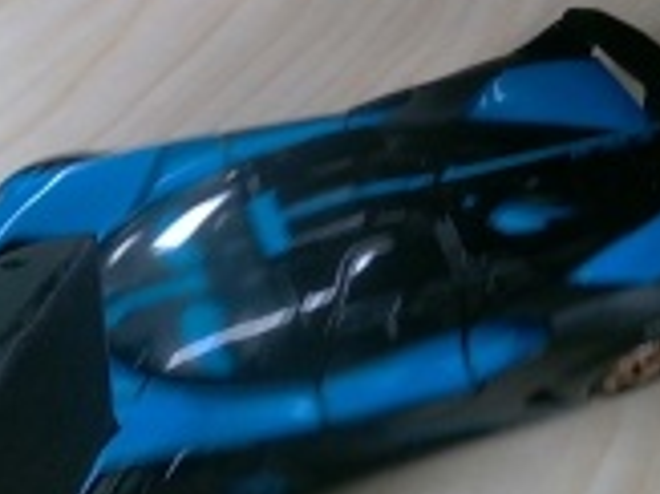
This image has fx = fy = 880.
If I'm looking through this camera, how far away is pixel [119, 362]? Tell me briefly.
Its depth is about 13.7 cm.
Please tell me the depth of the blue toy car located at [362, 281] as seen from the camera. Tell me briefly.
Roughly 14.2 cm from the viewpoint.
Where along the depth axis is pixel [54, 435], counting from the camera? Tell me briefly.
It's about 8.4 cm away.
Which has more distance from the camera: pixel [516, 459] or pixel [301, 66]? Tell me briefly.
pixel [301, 66]
